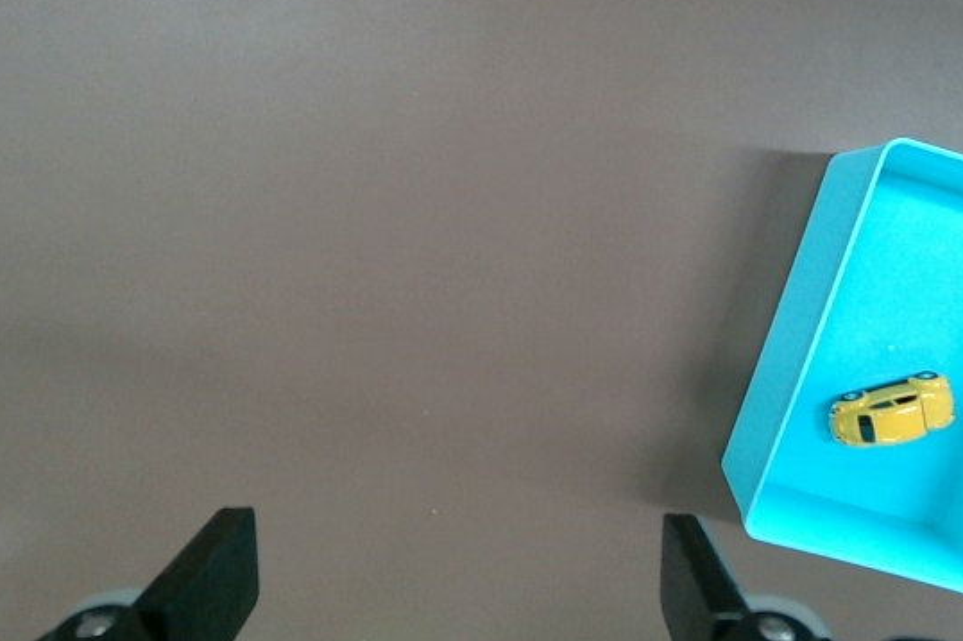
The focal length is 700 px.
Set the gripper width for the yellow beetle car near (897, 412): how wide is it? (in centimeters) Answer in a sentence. The yellow beetle car near (897, 412) measures 4.9 centimeters across.
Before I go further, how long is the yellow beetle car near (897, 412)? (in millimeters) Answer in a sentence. The true length of the yellow beetle car near (897, 412), not its pixel size, is 104 millimeters.
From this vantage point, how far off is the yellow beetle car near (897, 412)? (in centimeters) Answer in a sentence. From the lens, the yellow beetle car near (897, 412) is about 58.9 centimeters away.
